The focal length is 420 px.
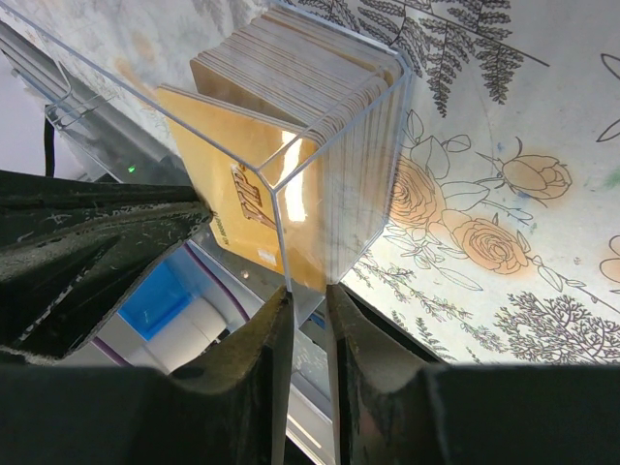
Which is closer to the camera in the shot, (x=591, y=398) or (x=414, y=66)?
(x=591, y=398)

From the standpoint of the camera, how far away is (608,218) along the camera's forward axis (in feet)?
0.376

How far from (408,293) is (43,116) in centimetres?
62.2

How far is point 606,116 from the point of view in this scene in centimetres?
9.8

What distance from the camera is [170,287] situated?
2.564ft

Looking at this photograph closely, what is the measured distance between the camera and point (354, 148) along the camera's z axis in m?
0.123

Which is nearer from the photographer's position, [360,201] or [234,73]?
[234,73]

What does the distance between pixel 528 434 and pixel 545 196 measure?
11.1 cm

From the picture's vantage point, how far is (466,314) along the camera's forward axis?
196 millimetres

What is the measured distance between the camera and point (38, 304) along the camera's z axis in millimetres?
145

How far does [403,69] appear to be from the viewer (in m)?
0.128

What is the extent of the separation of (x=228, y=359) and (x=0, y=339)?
10.5 centimetres

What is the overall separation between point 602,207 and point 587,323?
0.053m

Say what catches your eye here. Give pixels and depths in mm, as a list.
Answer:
- credit cards (314, 68): 123 mm

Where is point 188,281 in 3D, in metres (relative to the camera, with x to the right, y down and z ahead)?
(-0.210, 0.084, 0.722)

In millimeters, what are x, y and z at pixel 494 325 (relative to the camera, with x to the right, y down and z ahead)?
(83, 42, 186)

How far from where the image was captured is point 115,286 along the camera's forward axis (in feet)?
0.543
